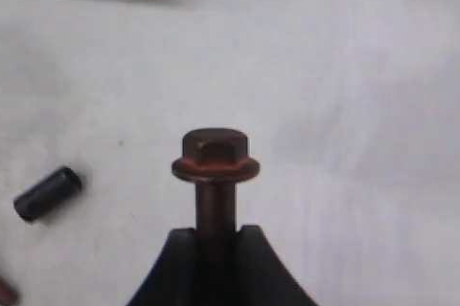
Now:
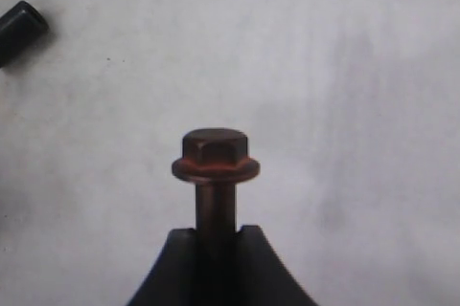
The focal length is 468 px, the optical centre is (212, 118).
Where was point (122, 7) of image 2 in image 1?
hidden
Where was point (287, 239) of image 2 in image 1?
out of view
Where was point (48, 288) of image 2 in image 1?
out of view
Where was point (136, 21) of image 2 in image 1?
hidden
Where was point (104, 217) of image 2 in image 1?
out of view
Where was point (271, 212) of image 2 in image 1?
out of view
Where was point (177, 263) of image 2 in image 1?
on the gripper
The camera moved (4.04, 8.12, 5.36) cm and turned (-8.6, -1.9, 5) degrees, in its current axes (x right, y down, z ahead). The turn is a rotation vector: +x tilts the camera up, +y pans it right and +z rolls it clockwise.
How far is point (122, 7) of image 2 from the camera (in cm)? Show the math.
Same point in image 1: hidden, so can't triangulate
Depth by eye: about 21.2 cm
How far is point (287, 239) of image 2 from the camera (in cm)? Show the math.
Same point in image 1: out of view, so can't triangulate
Depth by eye: about 19.9 cm
